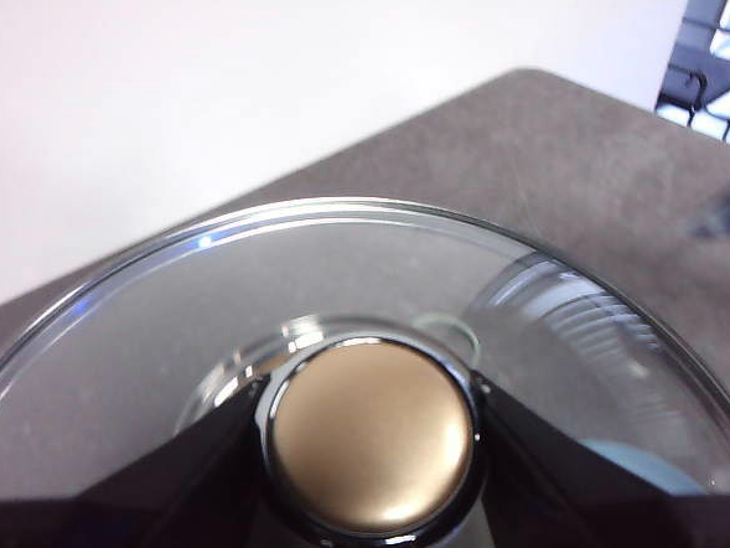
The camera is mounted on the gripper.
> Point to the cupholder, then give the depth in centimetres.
This photo doesn't show any cupholder.
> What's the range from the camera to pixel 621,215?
77.3 cm
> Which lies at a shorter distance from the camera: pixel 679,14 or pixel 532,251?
pixel 532,251
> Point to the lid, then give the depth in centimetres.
372,437, 9.7 cm
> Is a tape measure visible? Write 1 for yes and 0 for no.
0
